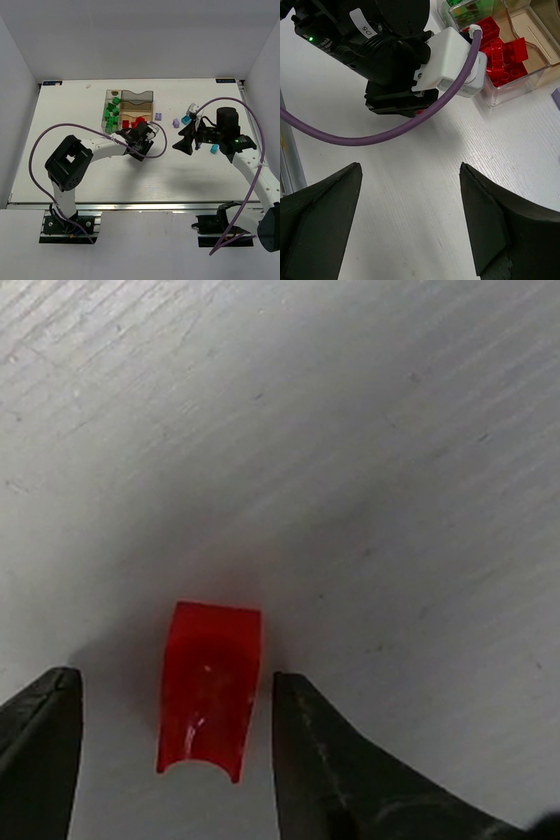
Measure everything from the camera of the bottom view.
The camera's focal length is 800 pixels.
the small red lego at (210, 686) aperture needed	16 mm.
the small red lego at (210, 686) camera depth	140 mm.
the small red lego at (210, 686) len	28 mm.
